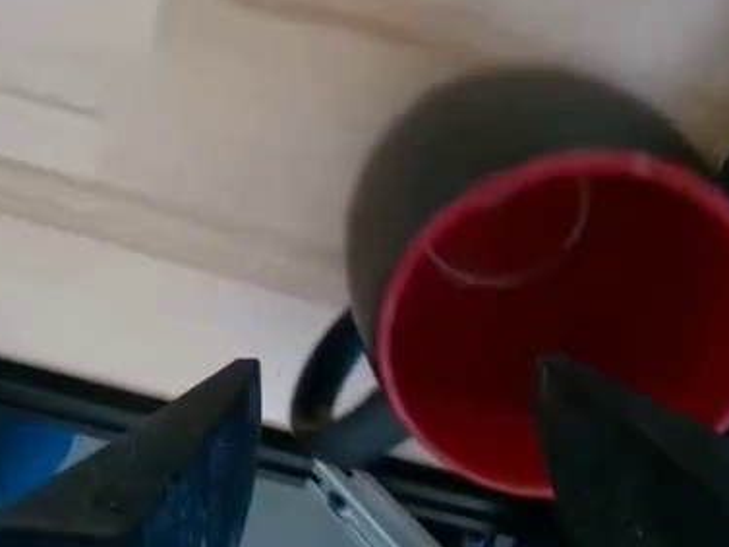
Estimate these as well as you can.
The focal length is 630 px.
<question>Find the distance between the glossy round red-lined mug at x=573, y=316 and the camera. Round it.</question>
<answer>24 cm</answer>
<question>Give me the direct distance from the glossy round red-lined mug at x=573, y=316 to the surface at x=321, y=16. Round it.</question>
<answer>14 cm</answer>
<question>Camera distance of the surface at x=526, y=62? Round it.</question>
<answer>21 cm</answer>
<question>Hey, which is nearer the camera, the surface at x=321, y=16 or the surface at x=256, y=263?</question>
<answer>The surface at x=321, y=16</answer>
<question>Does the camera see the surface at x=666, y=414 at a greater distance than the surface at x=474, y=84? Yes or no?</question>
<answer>No</answer>
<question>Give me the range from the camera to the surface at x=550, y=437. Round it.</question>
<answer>10 cm</answer>
